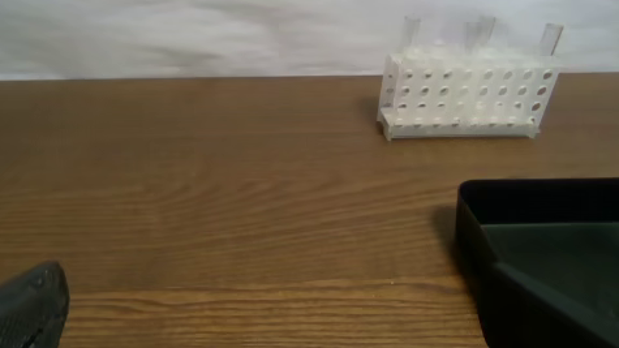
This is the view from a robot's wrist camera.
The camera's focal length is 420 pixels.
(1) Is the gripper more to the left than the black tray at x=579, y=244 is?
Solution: yes
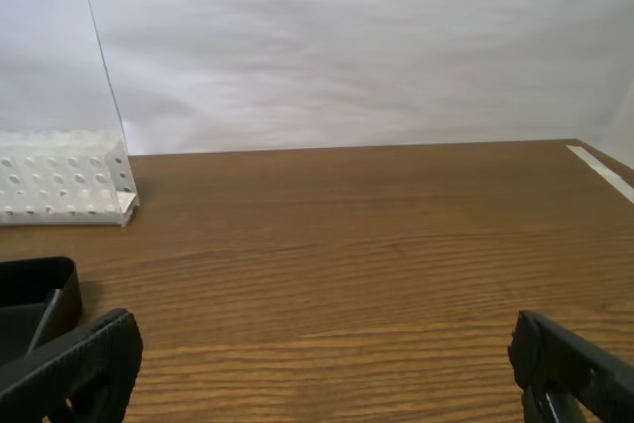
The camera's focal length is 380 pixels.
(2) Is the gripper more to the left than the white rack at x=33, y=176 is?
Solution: no
